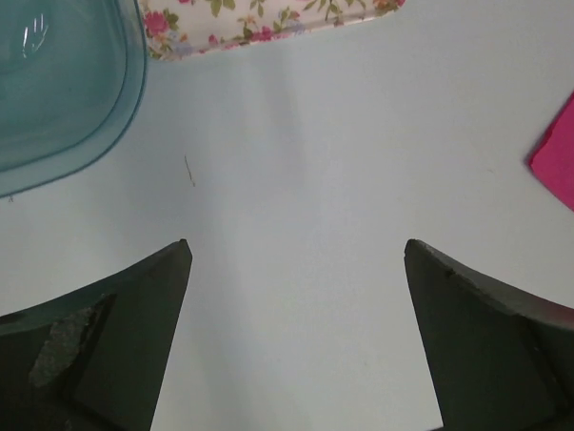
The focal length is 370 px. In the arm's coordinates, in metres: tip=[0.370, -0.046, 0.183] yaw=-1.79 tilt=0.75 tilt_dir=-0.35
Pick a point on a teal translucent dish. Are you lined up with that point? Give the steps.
Teal translucent dish: at (59, 69)
Where the gripper would land if it went straight down: (272, 196)
Gap right in the image ≈ -0.160 m
Gap up in the image ≈ 0.103 m
Image right, in the arm's axes = (cos(yaw), sin(yaw)) = (cos(-1.79), sin(-1.79)) = (-0.217, -0.976)
Image up, in the arm's axes = (-sin(yaw), cos(yaw)) = (0.976, -0.217)
Move = gap right * image right + gap up * image up = -0.160 * (-0.217, -0.976) + 0.103 * (0.976, -0.217) = (0.135, 0.134) m
Goal = tip + move = (0.370, -0.046) + (0.135, 0.134) = (0.505, 0.088) m
Distance to move = sqrt(0.135^2 + 0.134^2) = 0.190 m
Lined up (within 0.02 m)? 0.190 >= 0.02, so no
